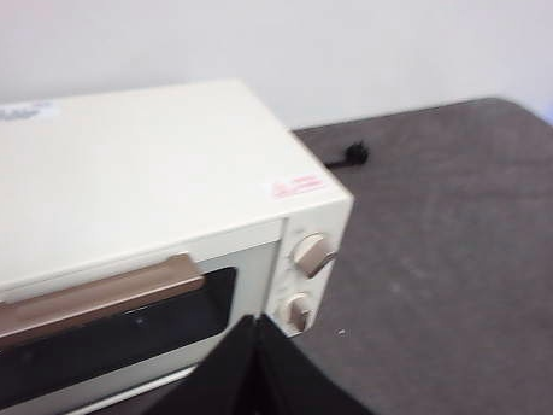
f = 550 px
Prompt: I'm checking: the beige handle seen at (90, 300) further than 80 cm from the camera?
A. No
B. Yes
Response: A. No

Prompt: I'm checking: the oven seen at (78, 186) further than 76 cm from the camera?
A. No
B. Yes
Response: A. No

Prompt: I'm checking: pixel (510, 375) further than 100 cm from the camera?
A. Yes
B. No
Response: B. No

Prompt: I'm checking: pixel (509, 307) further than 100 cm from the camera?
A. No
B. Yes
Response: A. No

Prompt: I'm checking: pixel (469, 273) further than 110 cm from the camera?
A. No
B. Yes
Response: A. No

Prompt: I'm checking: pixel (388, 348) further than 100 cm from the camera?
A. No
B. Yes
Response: A. No

